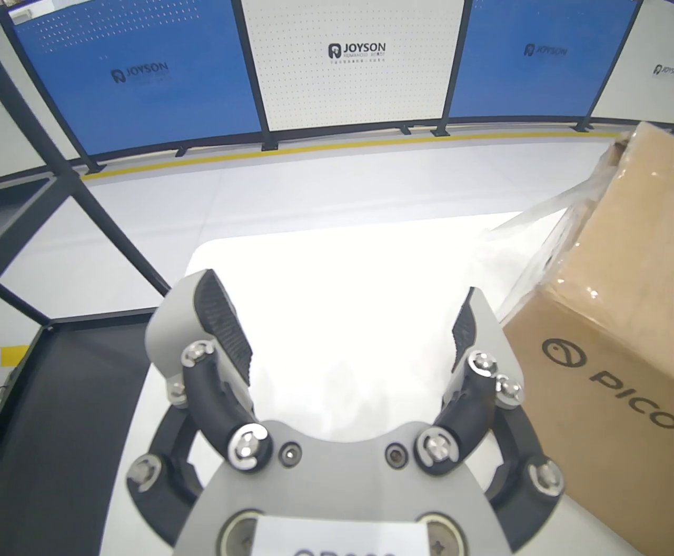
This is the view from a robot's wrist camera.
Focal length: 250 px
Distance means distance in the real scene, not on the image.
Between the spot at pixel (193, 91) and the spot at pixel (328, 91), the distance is 39 in.
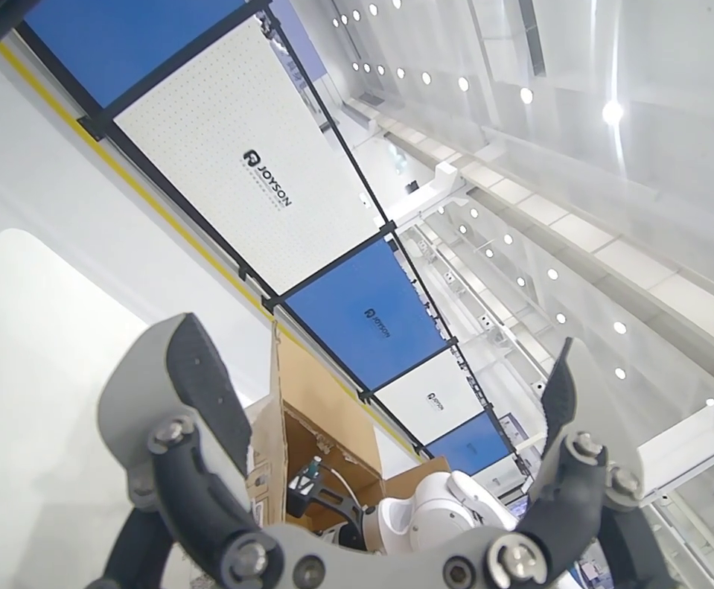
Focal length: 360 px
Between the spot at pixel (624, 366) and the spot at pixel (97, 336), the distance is 438 in.
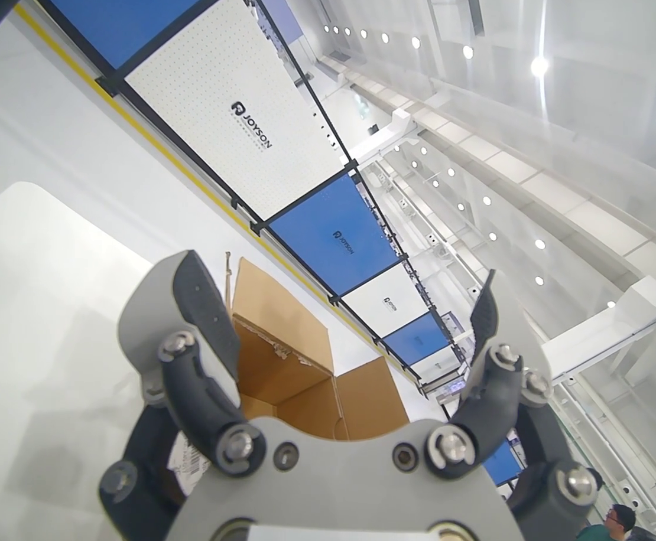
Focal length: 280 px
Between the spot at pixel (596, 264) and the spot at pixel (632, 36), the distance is 211 in.
